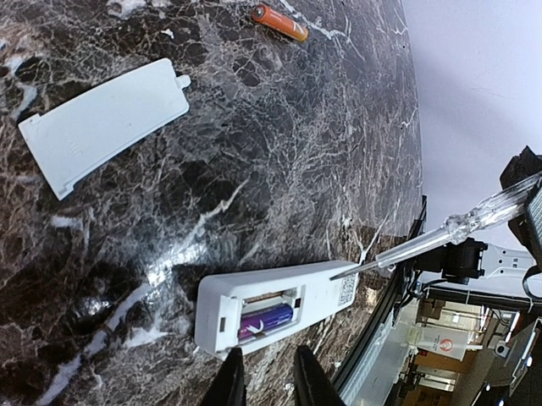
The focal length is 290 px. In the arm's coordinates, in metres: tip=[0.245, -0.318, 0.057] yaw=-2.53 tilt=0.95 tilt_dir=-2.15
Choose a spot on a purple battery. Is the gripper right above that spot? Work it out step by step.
Purple battery: at (257, 321)
Where the gripper would land: (213, 332)
Error right in the picture ~ 0.024 m
Error up in the picture ~ -0.004 m
Picture right, in the arm's axes = (cos(yaw), sin(yaw)) = (cos(-2.53), sin(-2.53)) = (-0.819, -0.574)
Picture up, in the arm's axes = (-sin(yaw), cos(yaw)) = (0.574, -0.819)
Move = error right * picture right + error up * picture up = 0.024 * (-0.819, -0.574) + (-0.004) * (0.574, -0.819) = (-0.022, -0.011) m
New position = tip + move = (0.245, -0.318) + (-0.022, -0.011) = (0.223, -0.329) m
Length of the move = sqrt((-0.022)**2 + (-0.011)**2) = 0.025 m
Lined up (within 0.02 m)? 0.025 >= 0.02, so no
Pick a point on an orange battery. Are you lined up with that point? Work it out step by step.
Orange battery: at (264, 14)
Where the gripper would land: (213, 332)
Error right in the picture ~ 0.042 m
Error up in the picture ~ 0.147 m
Picture right, in the arm's axes = (cos(yaw), sin(yaw)) = (cos(-2.53), sin(-2.53)) = (-0.819, -0.574)
Picture up, in the arm's axes = (-sin(yaw), cos(yaw)) = (0.574, -0.819)
Move = error right * picture right + error up * picture up = 0.042 * (-0.819, -0.574) + 0.147 * (0.574, -0.819) = (0.050, -0.145) m
New position = tip + move = (0.245, -0.318) + (0.050, -0.145) = (0.295, -0.463) m
Length of the move = sqrt(0.050**2 + (-0.145)**2) = 0.153 m
Lined up (within 0.02 m)? 0.153 >= 0.02, so no
